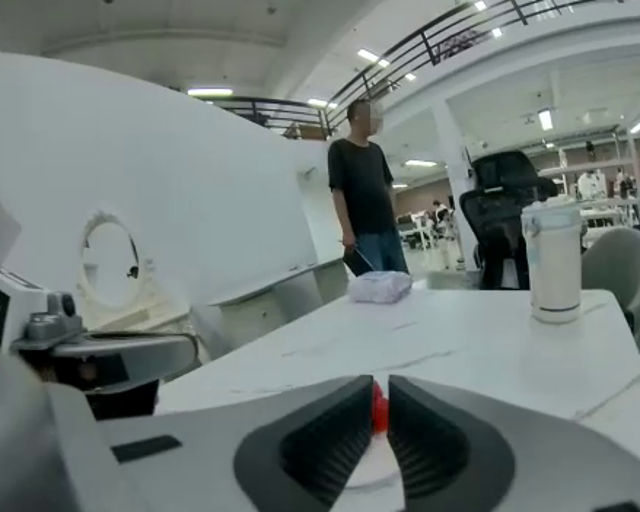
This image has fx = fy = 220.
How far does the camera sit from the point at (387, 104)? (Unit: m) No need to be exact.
2.8 metres
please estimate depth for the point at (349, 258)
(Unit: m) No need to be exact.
1.4 metres
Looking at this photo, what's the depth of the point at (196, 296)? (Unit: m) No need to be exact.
1.6 metres
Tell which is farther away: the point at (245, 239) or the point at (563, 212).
The point at (245, 239)
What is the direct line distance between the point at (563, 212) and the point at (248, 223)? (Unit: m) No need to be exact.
2.0 metres
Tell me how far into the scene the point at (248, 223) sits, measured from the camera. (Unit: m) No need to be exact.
1.9 metres
